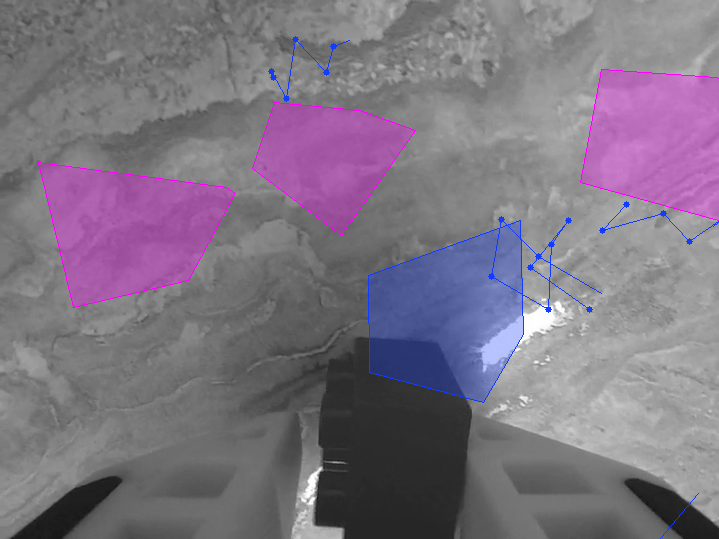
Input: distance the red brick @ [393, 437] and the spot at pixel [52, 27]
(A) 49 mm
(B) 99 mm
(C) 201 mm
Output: (B) 99 mm
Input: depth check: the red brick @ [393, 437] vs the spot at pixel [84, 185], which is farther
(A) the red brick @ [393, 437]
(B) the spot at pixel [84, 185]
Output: (B) the spot at pixel [84, 185]
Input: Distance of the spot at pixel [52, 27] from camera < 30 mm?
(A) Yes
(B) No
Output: (B) No
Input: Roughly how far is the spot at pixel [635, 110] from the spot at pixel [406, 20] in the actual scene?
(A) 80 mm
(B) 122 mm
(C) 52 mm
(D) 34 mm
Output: (C) 52 mm
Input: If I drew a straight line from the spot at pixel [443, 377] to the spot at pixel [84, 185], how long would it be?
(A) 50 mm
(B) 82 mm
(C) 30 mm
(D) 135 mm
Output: (B) 82 mm
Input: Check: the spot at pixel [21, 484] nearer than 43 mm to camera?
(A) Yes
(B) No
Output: (B) No
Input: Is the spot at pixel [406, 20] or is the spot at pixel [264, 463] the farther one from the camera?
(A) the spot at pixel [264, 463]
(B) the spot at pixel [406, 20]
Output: (B) the spot at pixel [406, 20]
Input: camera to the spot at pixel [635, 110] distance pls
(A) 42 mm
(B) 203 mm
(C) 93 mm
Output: (C) 93 mm
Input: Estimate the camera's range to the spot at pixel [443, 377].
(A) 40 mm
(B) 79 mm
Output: (B) 79 mm
